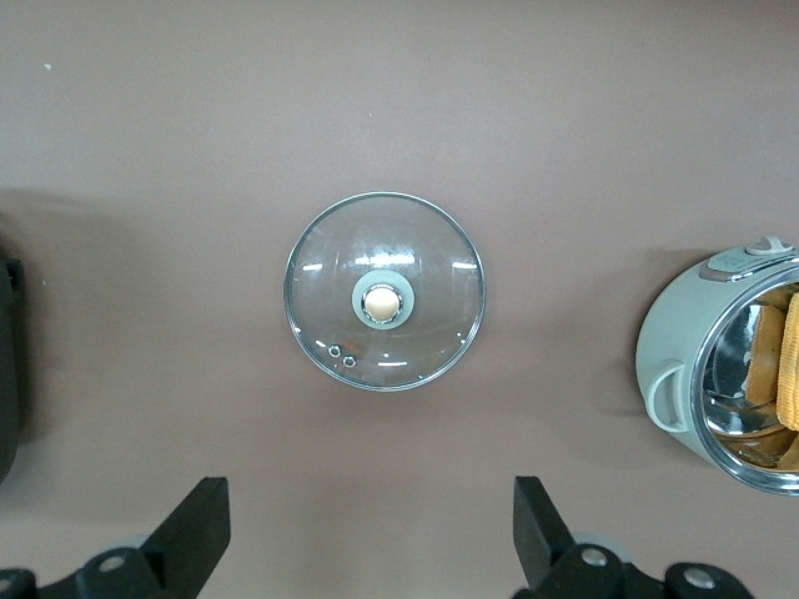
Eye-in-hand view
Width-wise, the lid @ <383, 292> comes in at 0.235 metres.
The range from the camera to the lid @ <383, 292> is 0.525 metres.
